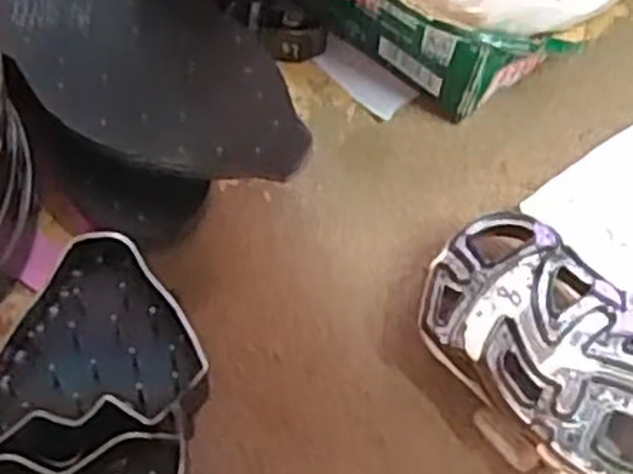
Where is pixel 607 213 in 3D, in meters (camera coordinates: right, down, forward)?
(0.191, -0.016, 0.578)

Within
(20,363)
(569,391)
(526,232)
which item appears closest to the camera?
(20,363)

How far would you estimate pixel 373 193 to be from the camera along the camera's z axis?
576 millimetres

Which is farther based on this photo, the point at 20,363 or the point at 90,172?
the point at 90,172

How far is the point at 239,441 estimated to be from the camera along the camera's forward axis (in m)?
0.496

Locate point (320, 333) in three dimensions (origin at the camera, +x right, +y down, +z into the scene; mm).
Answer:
(3, 57, 528)

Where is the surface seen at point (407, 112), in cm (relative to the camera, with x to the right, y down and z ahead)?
(6.3, -8.6, 60.1)

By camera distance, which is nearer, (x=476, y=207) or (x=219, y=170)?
(x=219, y=170)

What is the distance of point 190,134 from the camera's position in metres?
0.495

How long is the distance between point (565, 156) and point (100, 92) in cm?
30.8

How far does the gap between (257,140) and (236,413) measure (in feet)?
0.510

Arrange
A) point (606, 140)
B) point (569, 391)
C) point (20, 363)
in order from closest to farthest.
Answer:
point (20, 363) → point (569, 391) → point (606, 140)

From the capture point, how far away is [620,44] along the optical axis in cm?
63.8

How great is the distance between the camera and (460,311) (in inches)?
19.96

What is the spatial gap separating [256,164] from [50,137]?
130mm

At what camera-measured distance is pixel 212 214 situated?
549 millimetres

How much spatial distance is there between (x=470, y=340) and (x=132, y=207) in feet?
0.709

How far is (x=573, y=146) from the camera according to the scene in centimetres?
59.8

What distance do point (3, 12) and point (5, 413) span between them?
25.0 cm

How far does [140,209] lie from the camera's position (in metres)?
0.533

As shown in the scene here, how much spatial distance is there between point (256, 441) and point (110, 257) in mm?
134

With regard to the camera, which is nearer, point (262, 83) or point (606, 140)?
point (262, 83)

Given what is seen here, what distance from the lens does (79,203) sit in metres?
0.523
